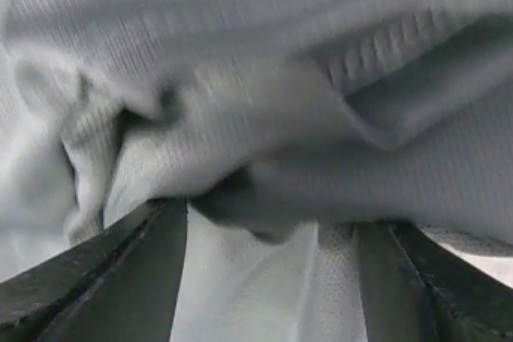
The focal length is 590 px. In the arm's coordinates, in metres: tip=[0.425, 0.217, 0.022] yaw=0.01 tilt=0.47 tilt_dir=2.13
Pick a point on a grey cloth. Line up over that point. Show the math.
Grey cloth: pixel (289, 0)
Going straight down, the gripper lands at: (269, 201)
Gap right in the picture ≈ 0.005 m
Gap up in the picture ≈ 0.052 m
Picture right, in the arm's axes = (cos(yaw), sin(yaw)) = (cos(0.01), sin(0.01)) = (1.000, 0.010)
Picture up, in the arm's axes = (-sin(yaw), cos(yaw)) = (-0.010, 1.000)
Move = gap right × picture right + gap up × picture up = 0.005 × (1.000, 0.010) + 0.052 × (-0.010, 1.000) = (0.004, 0.052) m
Goal = tip + move = (0.425, 0.217) + (0.004, 0.052) = (0.429, 0.269) m
Length of the move = √(0.004² + 0.052²) = 0.052 m
Lined up before moving (within 0.02 m)? 0.052 ≥ 0.02, so no
